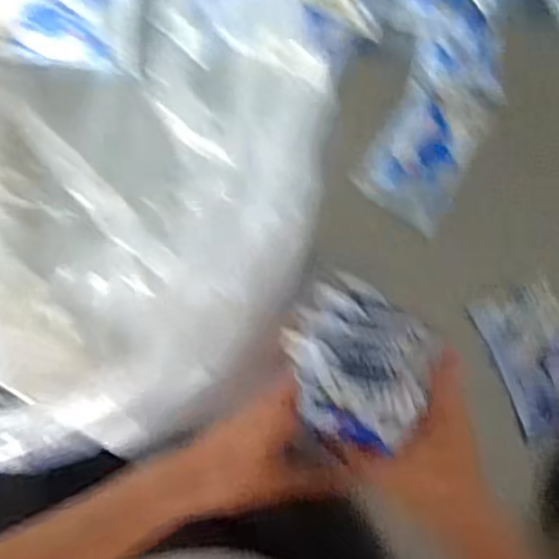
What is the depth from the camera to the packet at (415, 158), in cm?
68.3
